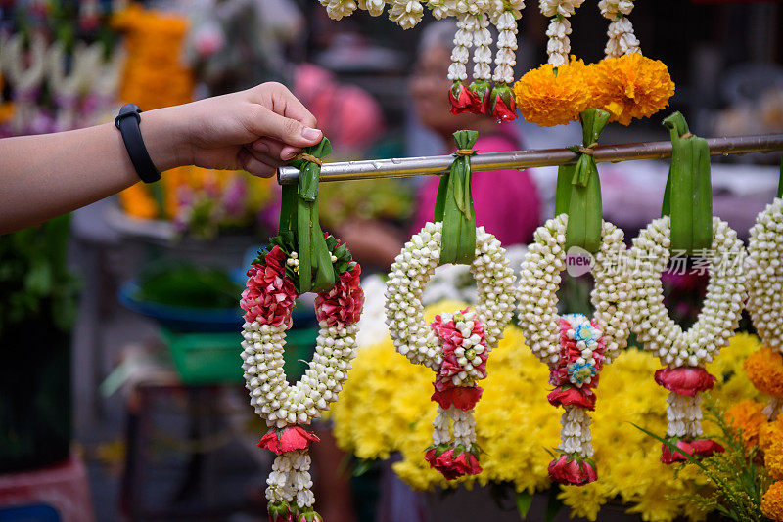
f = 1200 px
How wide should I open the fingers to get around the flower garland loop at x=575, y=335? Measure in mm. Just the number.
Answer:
77
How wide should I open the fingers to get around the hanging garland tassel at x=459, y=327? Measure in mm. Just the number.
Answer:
91
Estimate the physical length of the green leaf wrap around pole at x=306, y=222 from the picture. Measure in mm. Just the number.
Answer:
104
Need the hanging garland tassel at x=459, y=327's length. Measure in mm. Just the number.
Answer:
257
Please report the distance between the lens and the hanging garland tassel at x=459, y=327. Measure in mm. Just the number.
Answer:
888
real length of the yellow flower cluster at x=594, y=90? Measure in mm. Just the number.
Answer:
118
